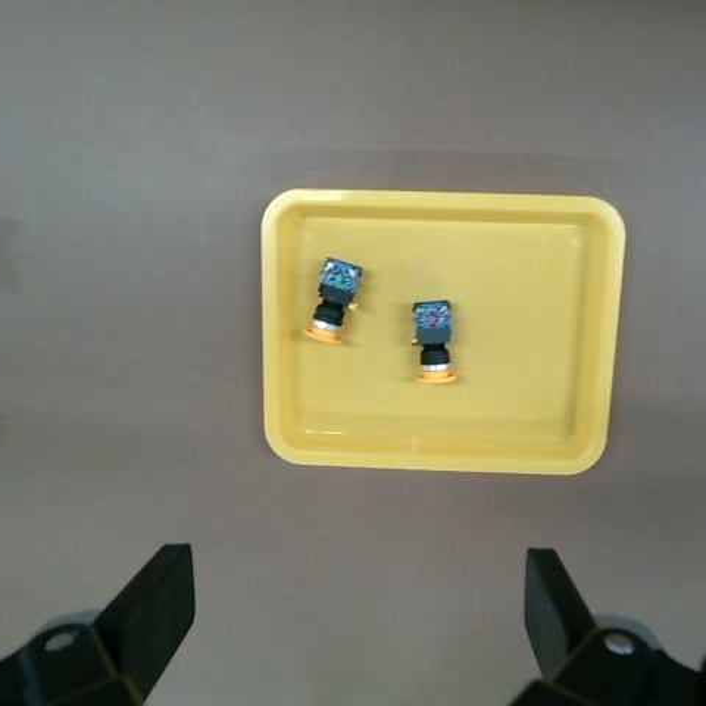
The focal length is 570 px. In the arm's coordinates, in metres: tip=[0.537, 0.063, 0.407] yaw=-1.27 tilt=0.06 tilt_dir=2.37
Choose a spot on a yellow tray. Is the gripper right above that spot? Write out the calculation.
Yellow tray: pixel (525, 268)
Spot straight below the gripper: (411, 355)
Offset right in the picture: about 0.111 m
Offset up in the picture: about 0.086 m
Picture right, in the arm's axes = (cos(yaw), sin(yaw)) = (cos(-1.27), sin(-1.27)) = (0.296, -0.955)
Picture up, in the arm's axes = (-sin(yaw), cos(yaw)) = (0.955, 0.296)
Move = offset right * picture right + offset up * picture up = 0.111 * (0.296, -0.955) + 0.086 * (0.955, 0.296) = (0.115, -0.081) m
New position = tip + move = (0.537, 0.063) + (0.115, -0.081) = (0.652, -0.018) m
Distance to move = sqrt(0.115^2 + (-0.081)^2) = 0.141 m
Lined up (within 0.02 m)? 0.141 >= 0.02, so no
